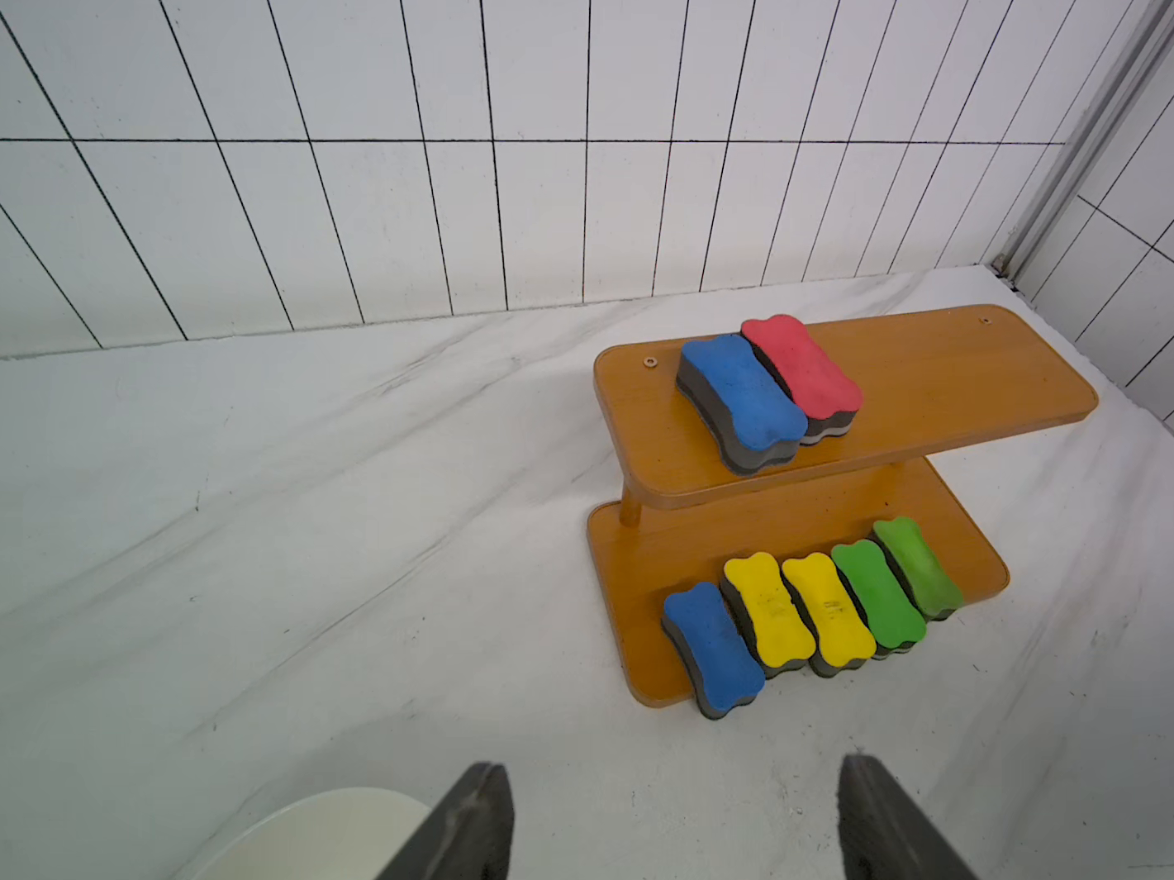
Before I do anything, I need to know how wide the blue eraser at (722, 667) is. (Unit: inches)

1.4in, roughly.

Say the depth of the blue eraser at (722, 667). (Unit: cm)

Approximately 31.3cm.

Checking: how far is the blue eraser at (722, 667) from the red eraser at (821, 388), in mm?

~154mm

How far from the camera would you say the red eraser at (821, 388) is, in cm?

It's 26.9cm away.

